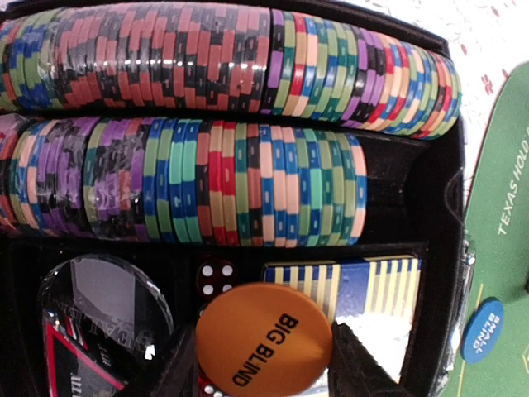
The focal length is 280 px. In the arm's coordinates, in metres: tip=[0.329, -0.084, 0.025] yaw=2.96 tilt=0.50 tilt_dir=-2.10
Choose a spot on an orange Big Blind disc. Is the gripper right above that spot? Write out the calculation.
Orange Big Blind disc: pixel (264, 335)
Where the gripper would land: (263, 337)
Offset right in the image ≈ -0.001 m
Offset up in the image ≈ 0.005 m
Image right, in the arm's axes = (cos(yaw), sin(yaw)) = (cos(2.96), sin(2.96)) = (-0.984, 0.181)
Image up, in the arm's axes = (-sin(yaw), cos(yaw)) = (-0.181, -0.984)
Move = offset right × image right + offset up × image up = -0.001 × (-0.984, 0.181) + 0.005 × (-0.181, -0.984) = (0.000, -0.005) m
Goal = tip + move = (0.329, -0.084) + (0.000, -0.005) = (0.329, -0.089) m
Length of the move = √(0.000² + (-0.005)²) = 0.005 m
Lined up (within 0.02 m)? 0.005 < 0.02, so yes
